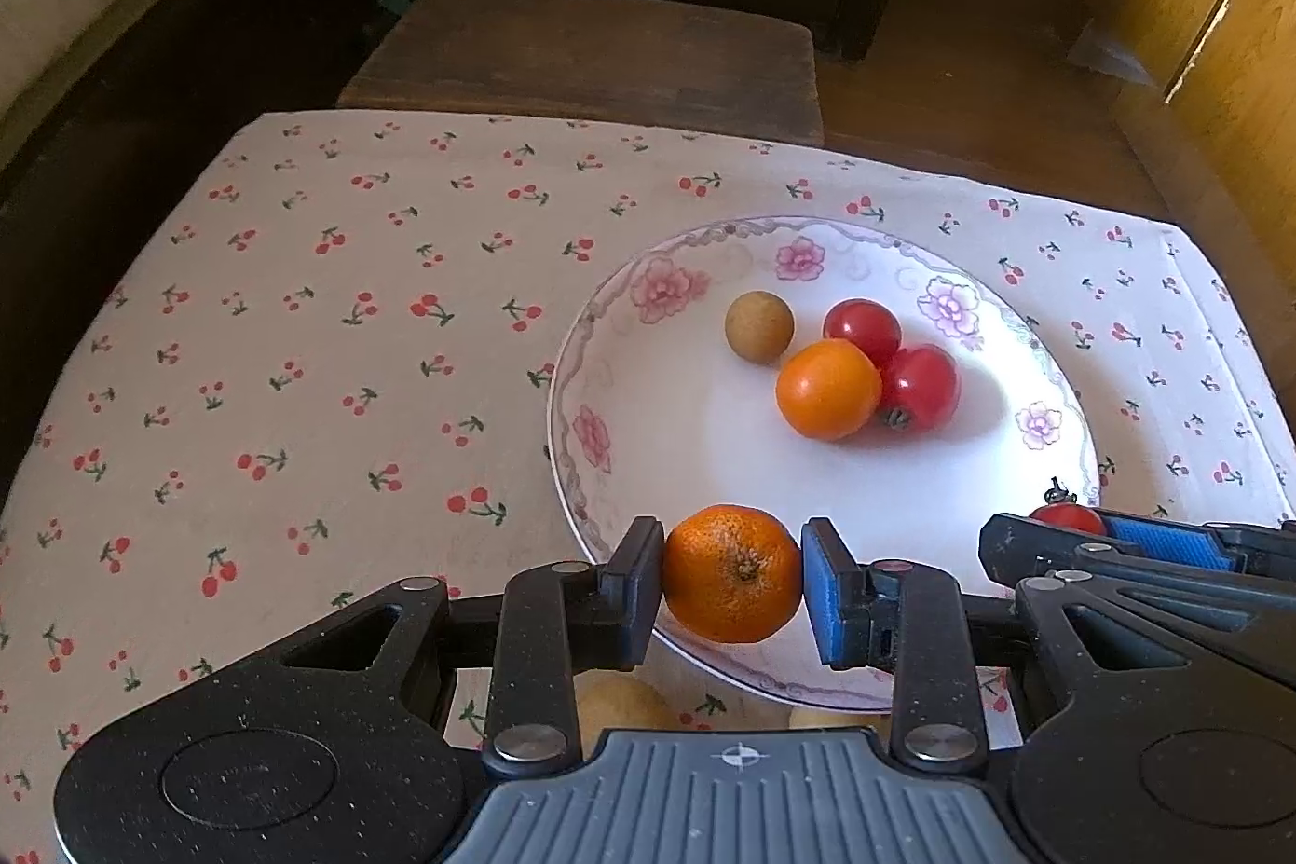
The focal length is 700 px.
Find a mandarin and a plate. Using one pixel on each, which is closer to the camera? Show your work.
Mandarin: at (731, 574), depth ≈ 13.8 cm
Plate: at (983, 491), depth ≈ 24.1 cm
Comparison: 13.8 < 24.1
Closer to the camera: mandarin
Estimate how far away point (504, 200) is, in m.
0.297
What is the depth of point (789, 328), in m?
0.249
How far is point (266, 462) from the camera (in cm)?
20.0
